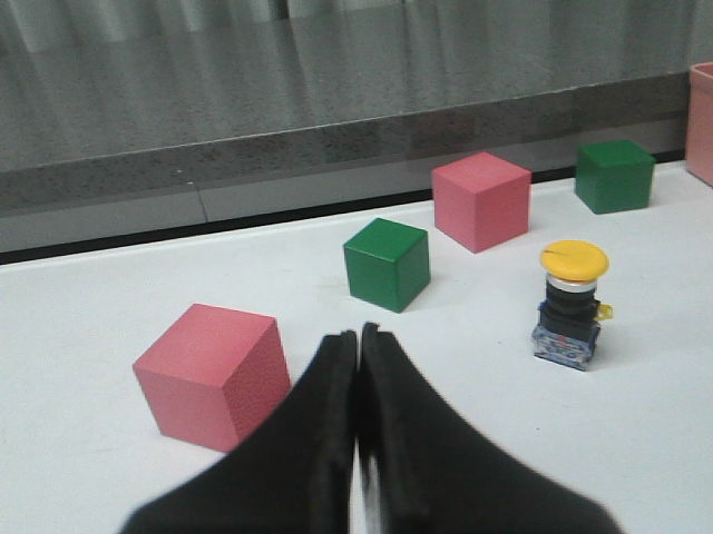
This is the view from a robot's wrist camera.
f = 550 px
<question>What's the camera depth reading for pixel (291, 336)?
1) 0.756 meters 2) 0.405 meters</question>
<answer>2)</answer>
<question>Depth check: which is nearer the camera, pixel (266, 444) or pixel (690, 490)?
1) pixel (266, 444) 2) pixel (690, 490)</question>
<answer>1)</answer>
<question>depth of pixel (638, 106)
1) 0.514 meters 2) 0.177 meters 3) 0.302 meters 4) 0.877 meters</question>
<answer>1)</answer>
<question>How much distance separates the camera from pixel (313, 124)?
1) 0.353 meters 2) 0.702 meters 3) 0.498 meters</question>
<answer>3)</answer>
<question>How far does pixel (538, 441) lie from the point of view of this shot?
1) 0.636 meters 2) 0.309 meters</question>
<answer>2)</answer>
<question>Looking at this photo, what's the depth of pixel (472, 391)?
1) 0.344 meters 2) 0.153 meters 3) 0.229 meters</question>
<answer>1)</answer>
